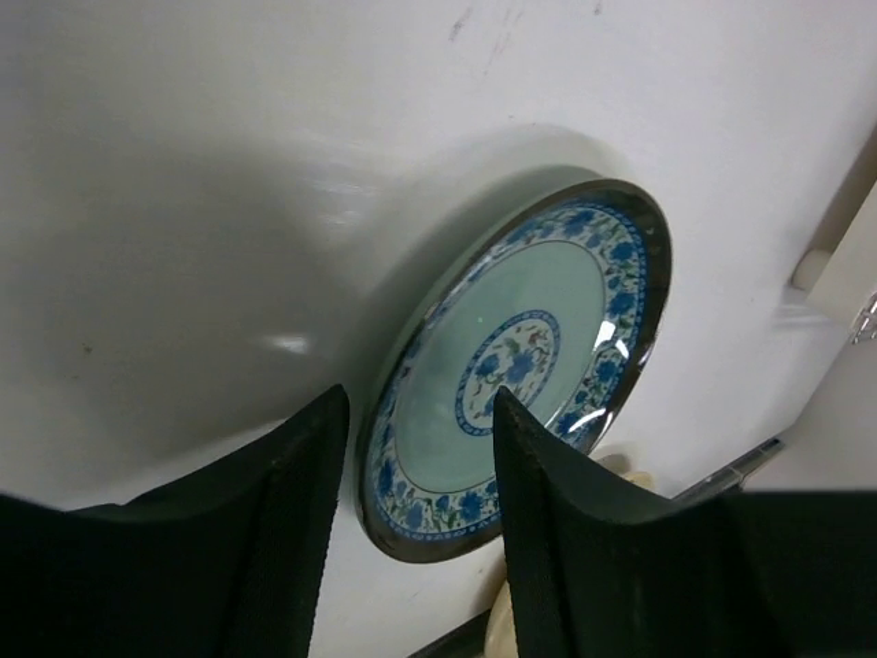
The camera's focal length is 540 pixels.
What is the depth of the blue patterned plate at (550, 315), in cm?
17.9
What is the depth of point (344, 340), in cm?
14.2
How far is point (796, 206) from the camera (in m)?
0.33
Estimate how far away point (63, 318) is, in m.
0.10
